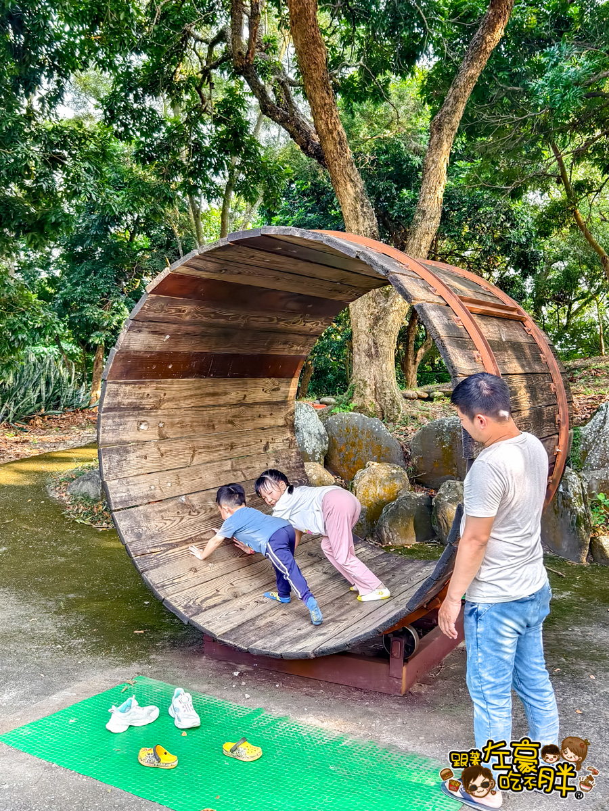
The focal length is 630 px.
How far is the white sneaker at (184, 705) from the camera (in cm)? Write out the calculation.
Edge pixels: (176, 688), (191, 728)
Actual span parallel to the image plane ≈ 21.0 cm
Apparent span = √((191 − 176)² + (728 − 688)²) = 43 px
Depth = focal length × actual span ÷ apparent span = 630 × 21.0 ÷ 43 = 307.7 cm
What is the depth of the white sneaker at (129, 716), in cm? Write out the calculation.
Edge pixels: (105, 726), (159, 709)
Actual span parallel to the image plane ≈ 27.5 cm
Apparent span = √((159 − 105)² + (726 − 709)²) = 57 px
Depth = focal length × actual span ÷ apparent span = 630 × 27.5 ÷ 57 = 303.9 cm
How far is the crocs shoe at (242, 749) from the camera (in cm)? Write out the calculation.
Edge pixels: (223, 743), (261, 756)
Actual span parallel to the image plane ≈ 18.0 cm
Apparent span = √((261 − 223)² + (756 − 743)²) = 40 px
Depth = focal length × actual span ÷ apparent span = 630 × 18.0 ÷ 40 = 283.5 cm
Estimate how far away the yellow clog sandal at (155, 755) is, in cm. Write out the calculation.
Edge pixels: (138, 754), (177, 759)
Actual span parallel to the image plane ≈ 17.8 cm
Apparent span = √((177 − 138)² + (759 − 754)²) = 39 px
Depth = focal length × actual span ÷ apparent span = 630 × 17.8 ÷ 39 = 287.5 cm
